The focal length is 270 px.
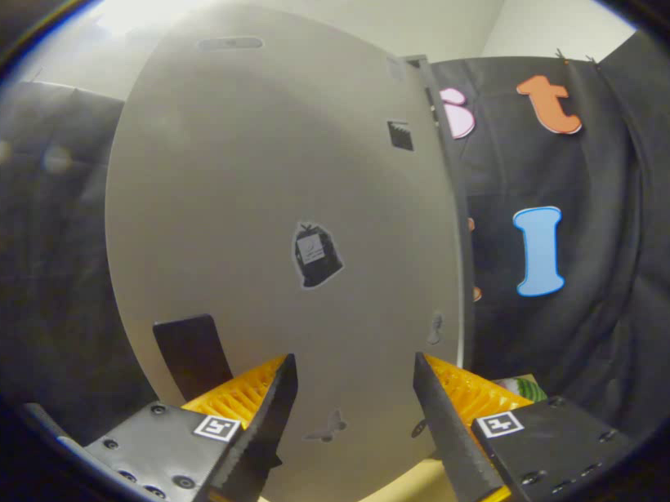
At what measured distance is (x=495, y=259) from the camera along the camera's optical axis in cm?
70.3

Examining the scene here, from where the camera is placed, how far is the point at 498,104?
0.615 meters

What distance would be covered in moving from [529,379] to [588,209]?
64.0 centimetres

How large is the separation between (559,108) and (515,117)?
0.179 meters

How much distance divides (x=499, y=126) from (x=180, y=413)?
3.117 ft

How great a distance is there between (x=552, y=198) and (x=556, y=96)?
425 millimetres

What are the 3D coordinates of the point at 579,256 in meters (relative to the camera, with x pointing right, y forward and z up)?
(0.721, 0.548, -0.019)

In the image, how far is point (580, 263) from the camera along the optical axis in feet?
1.796

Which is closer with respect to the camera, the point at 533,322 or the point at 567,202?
the point at 567,202

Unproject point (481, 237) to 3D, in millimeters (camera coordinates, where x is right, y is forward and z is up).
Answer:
(438, 719, 49)

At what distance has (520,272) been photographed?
662mm

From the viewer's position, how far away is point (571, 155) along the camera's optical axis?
1.698 ft

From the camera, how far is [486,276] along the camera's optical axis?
2.366 ft

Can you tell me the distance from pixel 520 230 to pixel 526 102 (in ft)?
1.630

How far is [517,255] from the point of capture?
0.663m

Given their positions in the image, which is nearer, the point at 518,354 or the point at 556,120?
the point at 556,120

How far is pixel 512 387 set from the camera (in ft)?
1.603

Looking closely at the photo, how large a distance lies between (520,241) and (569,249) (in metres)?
0.167

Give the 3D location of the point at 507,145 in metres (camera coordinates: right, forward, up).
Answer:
(0.515, 0.631, 0.374)

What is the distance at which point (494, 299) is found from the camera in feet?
2.336

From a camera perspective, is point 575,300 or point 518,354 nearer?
point 575,300
